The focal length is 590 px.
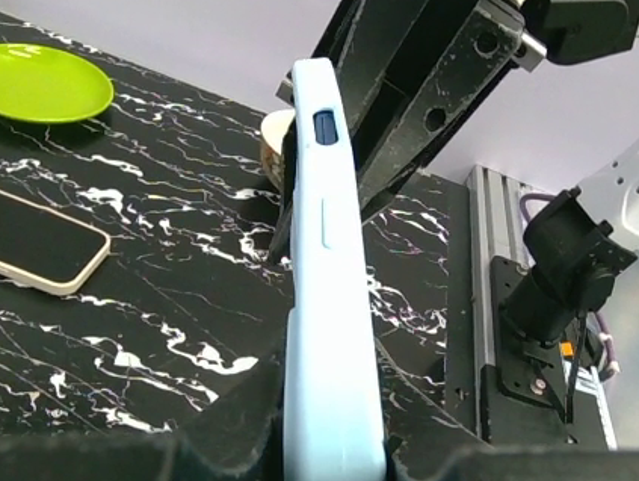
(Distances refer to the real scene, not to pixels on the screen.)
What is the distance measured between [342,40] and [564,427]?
42.0 centimetres

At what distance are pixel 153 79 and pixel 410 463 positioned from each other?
74.6 cm

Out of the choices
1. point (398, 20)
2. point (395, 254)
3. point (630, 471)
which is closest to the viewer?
point (630, 471)

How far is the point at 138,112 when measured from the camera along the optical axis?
68.2cm

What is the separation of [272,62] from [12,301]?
19.39 inches

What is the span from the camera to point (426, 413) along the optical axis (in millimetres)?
91

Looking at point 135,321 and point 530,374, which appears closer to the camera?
point 135,321

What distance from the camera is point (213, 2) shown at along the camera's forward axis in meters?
0.78

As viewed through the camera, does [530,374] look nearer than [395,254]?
Yes

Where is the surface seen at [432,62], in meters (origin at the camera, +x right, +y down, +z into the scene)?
(0.045, -0.070, 0.235)

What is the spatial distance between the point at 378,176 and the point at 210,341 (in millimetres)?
286

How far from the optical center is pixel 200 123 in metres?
0.71

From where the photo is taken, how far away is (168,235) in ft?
1.80

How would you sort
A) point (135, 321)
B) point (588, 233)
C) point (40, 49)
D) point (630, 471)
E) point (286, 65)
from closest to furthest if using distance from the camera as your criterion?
1. point (630, 471)
2. point (135, 321)
3. point (588, 233)
4. point (40, 49)
5. point (286, 65)

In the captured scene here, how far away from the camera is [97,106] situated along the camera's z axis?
0.65 m

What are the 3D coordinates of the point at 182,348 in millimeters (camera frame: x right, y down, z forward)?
(-106, 84, 457)

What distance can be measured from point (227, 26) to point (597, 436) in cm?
65.2

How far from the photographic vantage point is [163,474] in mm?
39

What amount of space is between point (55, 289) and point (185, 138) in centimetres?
27.0

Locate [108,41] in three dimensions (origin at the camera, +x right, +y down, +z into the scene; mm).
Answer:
(-280, -263, 806)

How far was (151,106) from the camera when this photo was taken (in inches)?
27.64

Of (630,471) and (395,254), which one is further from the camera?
(395,254)

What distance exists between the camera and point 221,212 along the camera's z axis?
59.6 centimetres
